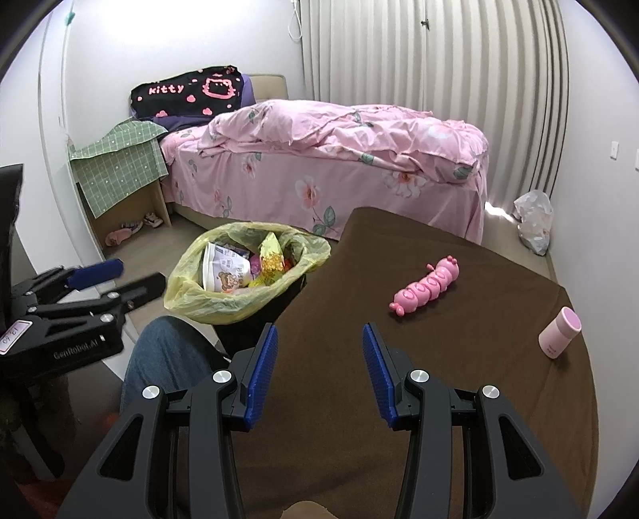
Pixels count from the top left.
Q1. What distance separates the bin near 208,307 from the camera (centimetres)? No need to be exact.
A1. 32 centimetres

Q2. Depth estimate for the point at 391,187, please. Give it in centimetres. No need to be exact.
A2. 59 centimetres

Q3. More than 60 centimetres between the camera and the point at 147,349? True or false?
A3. False

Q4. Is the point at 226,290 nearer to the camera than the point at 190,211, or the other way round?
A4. The point at 226,290

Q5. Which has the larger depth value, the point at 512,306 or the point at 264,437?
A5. The point at 512,306

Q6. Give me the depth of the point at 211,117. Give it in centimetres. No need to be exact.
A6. 157 centimetres

